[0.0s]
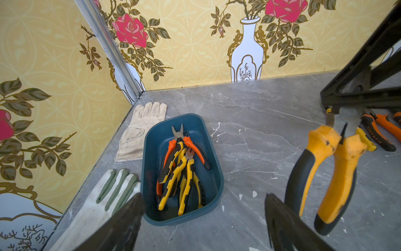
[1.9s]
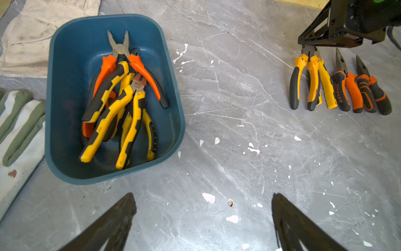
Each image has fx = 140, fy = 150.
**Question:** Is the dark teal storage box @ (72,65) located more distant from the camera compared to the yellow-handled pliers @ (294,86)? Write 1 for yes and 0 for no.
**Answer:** 0

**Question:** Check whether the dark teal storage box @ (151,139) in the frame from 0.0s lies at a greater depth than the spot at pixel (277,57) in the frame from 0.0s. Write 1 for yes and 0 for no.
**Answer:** 0

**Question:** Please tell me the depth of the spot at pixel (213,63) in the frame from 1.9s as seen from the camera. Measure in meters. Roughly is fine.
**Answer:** ~0.31m

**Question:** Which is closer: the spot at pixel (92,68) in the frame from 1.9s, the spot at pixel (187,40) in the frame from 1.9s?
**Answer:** the spot at pixel (92,68) in the frame from 1.9s

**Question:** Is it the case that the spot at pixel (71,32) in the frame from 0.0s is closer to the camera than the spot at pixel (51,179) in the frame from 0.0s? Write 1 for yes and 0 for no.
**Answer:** 0

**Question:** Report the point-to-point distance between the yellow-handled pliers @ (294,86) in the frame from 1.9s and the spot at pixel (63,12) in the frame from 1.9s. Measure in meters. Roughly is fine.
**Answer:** ~0.51m

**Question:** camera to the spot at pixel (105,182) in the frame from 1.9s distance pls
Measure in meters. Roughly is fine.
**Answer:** ~0.22m

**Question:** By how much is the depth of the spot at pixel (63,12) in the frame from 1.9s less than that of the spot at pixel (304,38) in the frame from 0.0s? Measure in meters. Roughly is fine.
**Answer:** 0.21m

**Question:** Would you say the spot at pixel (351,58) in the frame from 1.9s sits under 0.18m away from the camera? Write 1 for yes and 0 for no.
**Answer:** 0

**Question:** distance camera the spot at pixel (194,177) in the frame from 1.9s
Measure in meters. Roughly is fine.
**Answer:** ~0.23m

